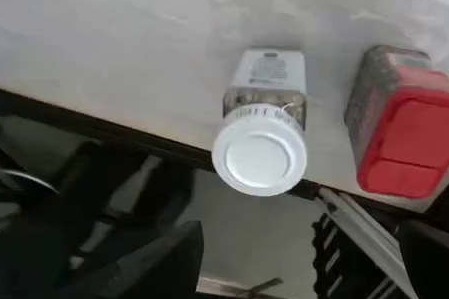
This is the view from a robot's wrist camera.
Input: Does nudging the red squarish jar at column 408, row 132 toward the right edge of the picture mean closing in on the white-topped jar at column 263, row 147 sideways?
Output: no
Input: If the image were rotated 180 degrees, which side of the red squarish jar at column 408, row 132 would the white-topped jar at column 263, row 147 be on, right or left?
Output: right
